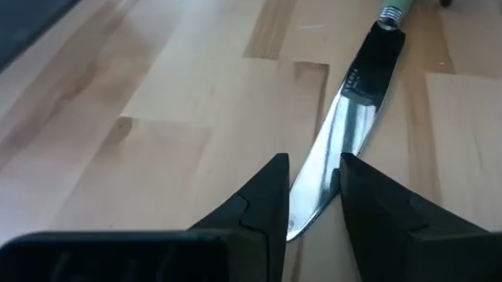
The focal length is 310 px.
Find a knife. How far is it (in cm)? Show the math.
Pixel: (343, 135)
Opposite edges: (344, 80), (383, 99)
Apparent size = √((383 − 344)² + (99 − 80)²) = 43 px
Actual size ≈ 1.6 cm
Depth = focal length × actual size / apparent size = 310 × 1.6 / 43 = 11.5 cm
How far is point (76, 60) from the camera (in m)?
0.14
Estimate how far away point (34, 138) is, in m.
0.11
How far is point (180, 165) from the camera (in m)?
0.10
